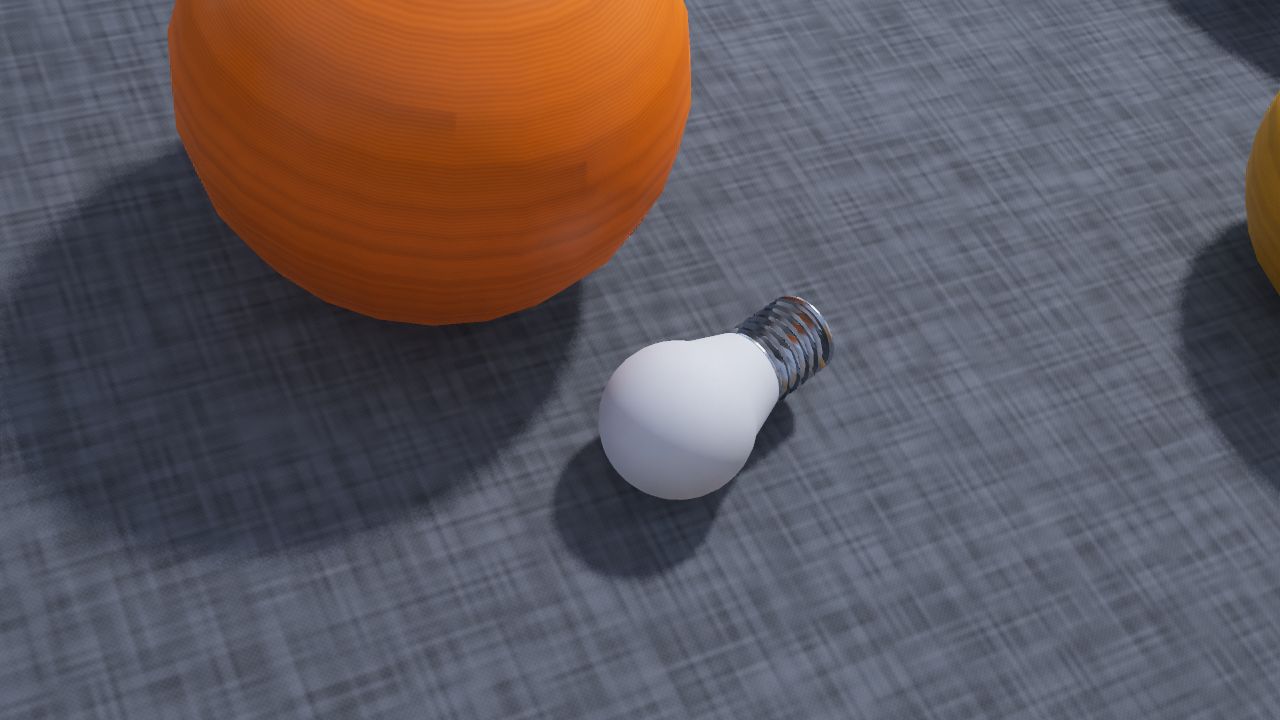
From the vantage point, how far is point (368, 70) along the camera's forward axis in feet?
0.688

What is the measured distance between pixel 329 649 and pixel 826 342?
0.091 m

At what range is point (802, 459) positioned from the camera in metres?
0.260

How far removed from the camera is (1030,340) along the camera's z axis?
0.285 metres

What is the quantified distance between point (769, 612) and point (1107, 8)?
0.177m

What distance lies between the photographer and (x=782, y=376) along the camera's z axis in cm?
25.1

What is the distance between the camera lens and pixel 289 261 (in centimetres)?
23.2

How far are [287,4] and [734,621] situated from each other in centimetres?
10.9

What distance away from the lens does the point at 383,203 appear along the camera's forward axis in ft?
0.711

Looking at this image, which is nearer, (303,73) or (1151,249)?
(303,73)

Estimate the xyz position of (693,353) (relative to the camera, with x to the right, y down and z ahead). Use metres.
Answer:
(0.008, -0.001, 0.239)

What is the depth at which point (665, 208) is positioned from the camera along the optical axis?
0.949ft

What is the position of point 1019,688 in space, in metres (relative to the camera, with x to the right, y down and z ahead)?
(0.057, 0.049, 0.241)

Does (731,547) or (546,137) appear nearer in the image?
(546,137)

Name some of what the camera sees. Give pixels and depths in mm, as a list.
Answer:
- bulb (707,399): 234 mm

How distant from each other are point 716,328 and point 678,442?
0.147 feet

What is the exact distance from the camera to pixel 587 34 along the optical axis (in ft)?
0.715

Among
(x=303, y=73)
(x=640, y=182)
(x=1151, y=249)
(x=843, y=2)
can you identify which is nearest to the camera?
(x=303, y=73)
